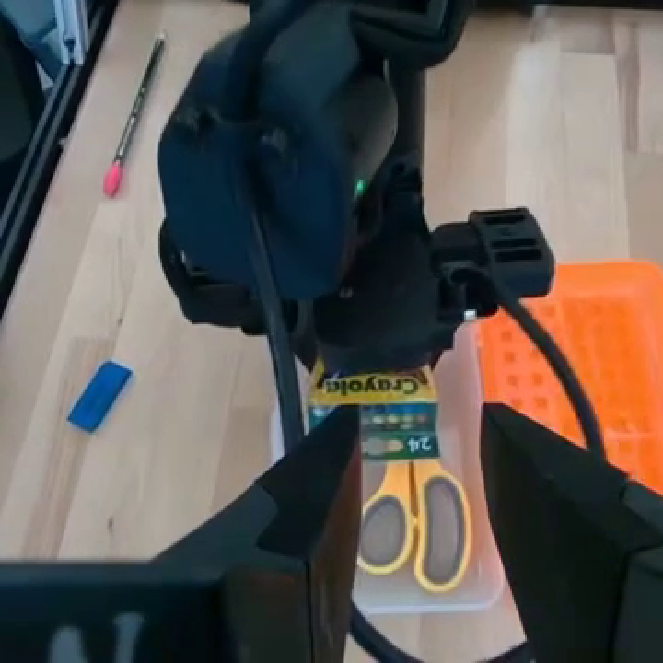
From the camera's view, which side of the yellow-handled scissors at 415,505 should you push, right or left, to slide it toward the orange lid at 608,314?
left

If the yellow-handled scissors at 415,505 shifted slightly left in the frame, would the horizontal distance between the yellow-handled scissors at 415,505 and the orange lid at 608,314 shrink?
no

